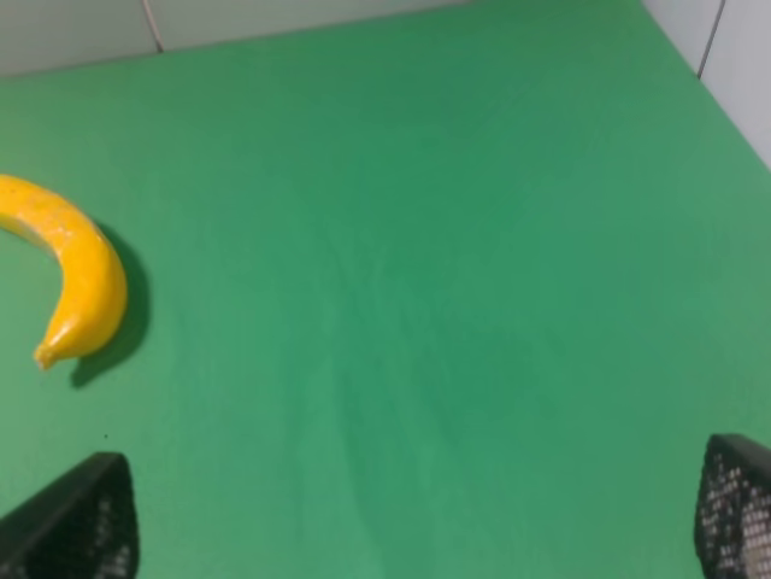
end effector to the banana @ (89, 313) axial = 29.1 cm
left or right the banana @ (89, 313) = left
